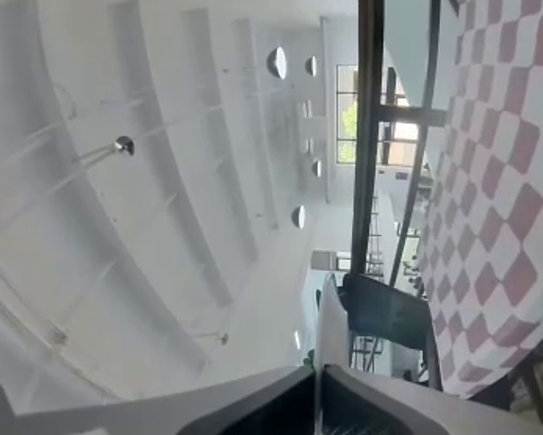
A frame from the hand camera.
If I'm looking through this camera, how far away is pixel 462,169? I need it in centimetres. 52.5 centimeters
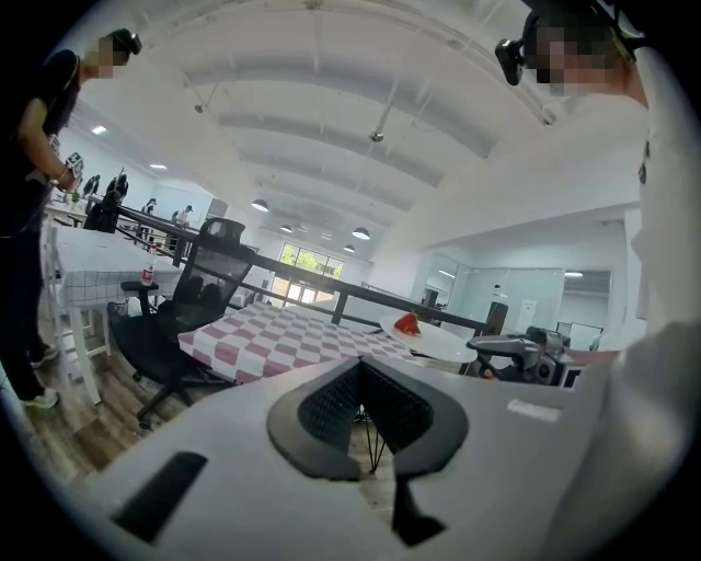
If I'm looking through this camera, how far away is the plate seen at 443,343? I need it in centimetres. 22.2 centimeters
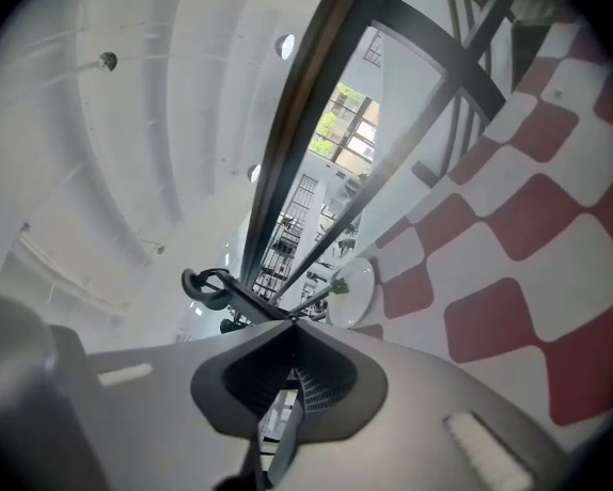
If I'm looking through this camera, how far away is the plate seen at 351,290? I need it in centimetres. 35.7 centimeters
